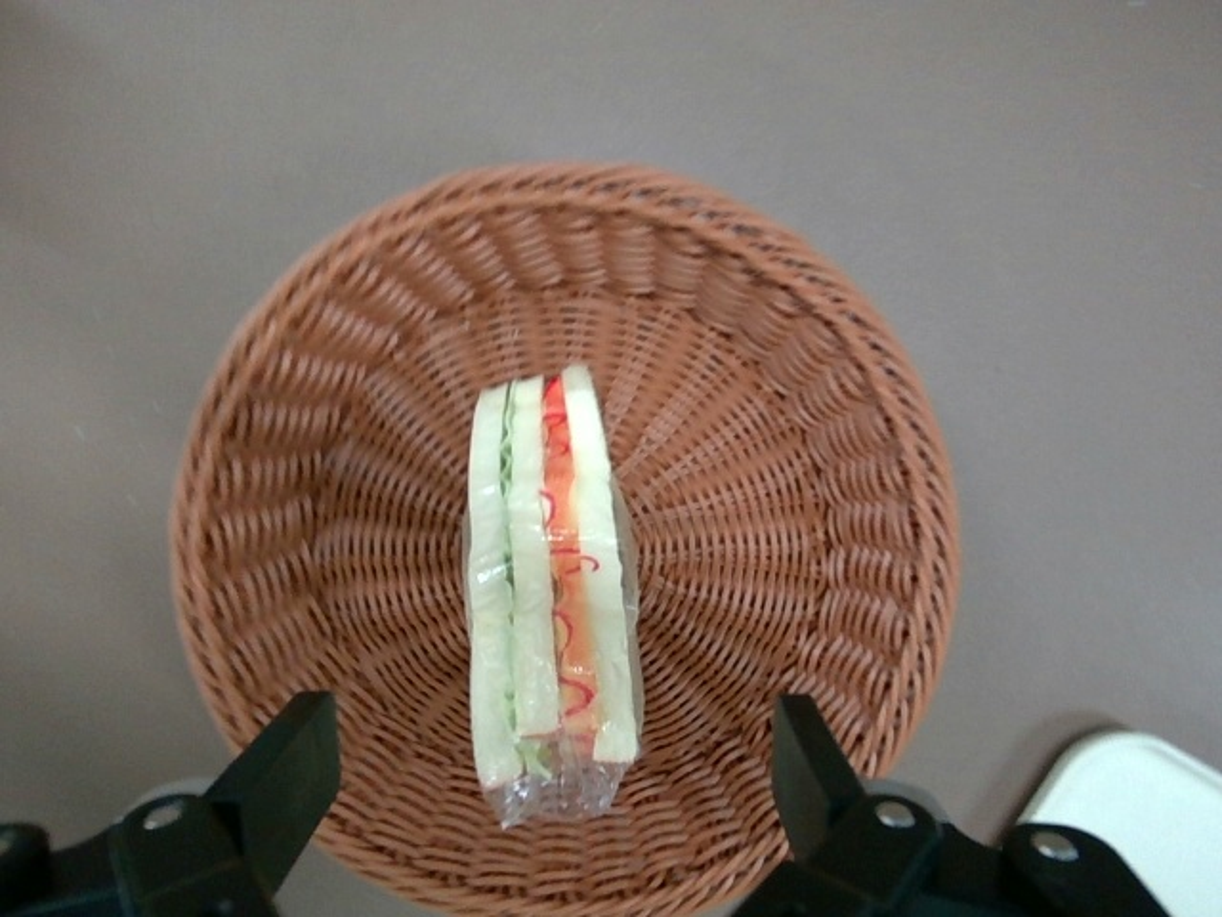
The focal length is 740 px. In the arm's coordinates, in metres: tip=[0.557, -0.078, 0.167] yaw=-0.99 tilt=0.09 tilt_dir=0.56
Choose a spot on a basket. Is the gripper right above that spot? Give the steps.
Basket: pixel (778, 457)
Where the gripper would land: (572, 641)
Gap right in the image ≈ 0.082 m
Gap up in the image ≈ 0.043 m
Image right, in the arm's axes = (cos(yaw), sin(yaw)) = (cos(-0.99), sin(-0.99)) = (0.549, -0.836)
Image up, in the arm's axes = (-sin(yaw), cos(yaw)) = (0.836, 0.549)
Move = gap right · image right + gap up · image up = 0.082 · (0.549, -0.836) + 0.043 · (0.836, 0.549) = (0.081, -0.045) m
New position = tip + move = (0.557, -0.078) + (0.081, -0.045) = (0.638, -0.123) m
Distance to move = √(0.081² + (-0.045)²) = 0.093 m
Lined up (within 0.02 m)? 0.093 ≥ 0.02, so no
